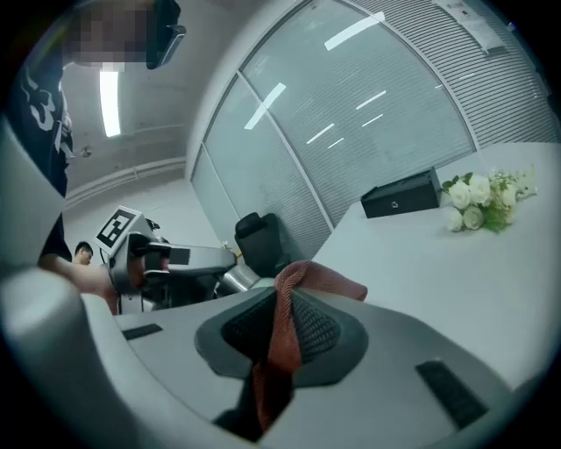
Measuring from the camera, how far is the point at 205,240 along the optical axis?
7.445 feet

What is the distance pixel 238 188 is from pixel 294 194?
2.456ft

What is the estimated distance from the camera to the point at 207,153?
5.317 feet

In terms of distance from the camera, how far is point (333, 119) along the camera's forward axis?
2.258 feet

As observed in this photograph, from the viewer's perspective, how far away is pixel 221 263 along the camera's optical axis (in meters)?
0.143

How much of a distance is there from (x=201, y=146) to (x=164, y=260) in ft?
7.300

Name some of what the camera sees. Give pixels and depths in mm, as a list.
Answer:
- black box [399,195]: 300 mm

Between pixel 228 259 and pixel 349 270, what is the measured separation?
22.9 centimetres

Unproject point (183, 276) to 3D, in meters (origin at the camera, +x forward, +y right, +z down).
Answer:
(0.121, -0.110, 0.059)

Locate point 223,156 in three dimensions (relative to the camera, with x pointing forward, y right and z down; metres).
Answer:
(1.429, -0.718, -0.804)

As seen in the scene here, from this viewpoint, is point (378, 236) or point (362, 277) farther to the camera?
point (378, 236)

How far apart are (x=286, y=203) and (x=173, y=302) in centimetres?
109.3

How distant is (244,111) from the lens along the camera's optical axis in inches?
40.42

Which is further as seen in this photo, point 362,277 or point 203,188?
point 203,188

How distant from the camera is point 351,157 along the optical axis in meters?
0.729

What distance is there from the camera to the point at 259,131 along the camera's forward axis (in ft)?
3.374

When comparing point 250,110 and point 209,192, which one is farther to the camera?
point 209,192

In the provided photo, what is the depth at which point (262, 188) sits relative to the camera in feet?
4.131
